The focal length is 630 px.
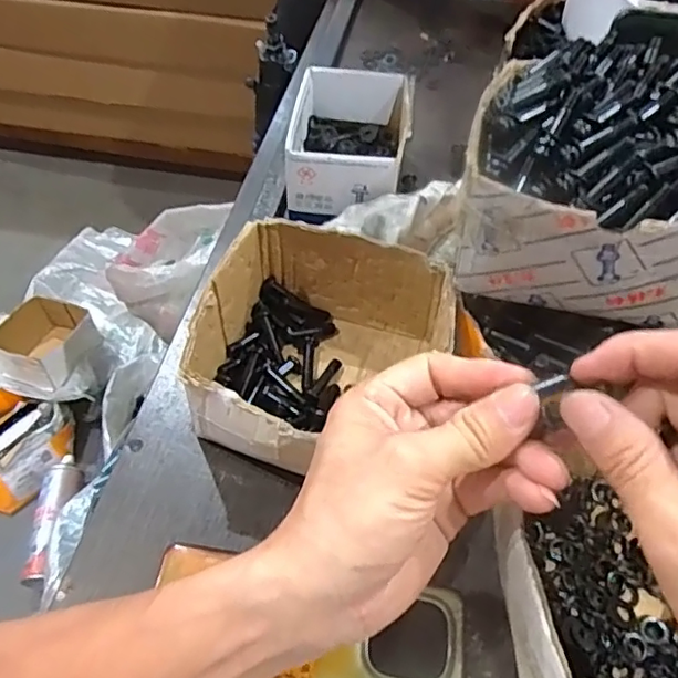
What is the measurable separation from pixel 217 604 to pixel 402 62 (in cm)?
58.3

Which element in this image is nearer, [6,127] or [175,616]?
[175,616]

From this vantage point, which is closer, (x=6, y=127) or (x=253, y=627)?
(x=253, y=627)

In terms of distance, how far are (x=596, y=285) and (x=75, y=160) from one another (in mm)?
1493

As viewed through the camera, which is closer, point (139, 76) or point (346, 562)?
point (346, 562)

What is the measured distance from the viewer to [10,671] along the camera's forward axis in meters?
0.26

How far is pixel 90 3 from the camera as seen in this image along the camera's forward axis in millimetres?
1218

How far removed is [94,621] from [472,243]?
0.25 m

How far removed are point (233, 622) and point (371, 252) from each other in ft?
0.79

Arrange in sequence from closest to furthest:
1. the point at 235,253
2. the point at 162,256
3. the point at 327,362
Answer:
1. the point at 235,253
2. the point at 327,362
3. the point at 162,256

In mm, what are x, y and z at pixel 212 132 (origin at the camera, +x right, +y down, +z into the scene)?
(-282, -460, 1399)

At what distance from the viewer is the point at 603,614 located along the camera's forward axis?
1.101ft

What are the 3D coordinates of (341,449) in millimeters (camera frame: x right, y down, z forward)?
(1, 46, 264)

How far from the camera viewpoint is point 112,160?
1.52m

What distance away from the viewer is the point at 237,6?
1.17 meters

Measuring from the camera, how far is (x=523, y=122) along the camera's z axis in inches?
12.86

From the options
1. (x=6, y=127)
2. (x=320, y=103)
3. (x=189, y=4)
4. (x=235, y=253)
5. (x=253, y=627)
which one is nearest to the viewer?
(x=253, y=627)

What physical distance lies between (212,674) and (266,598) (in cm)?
3.8

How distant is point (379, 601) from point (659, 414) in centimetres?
13.0

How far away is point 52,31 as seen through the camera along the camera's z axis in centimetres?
126.2

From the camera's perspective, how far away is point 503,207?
1.001ft

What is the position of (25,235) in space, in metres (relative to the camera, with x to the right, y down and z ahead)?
(-0.683, -0.226, 1.352)

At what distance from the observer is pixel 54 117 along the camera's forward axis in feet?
4.72
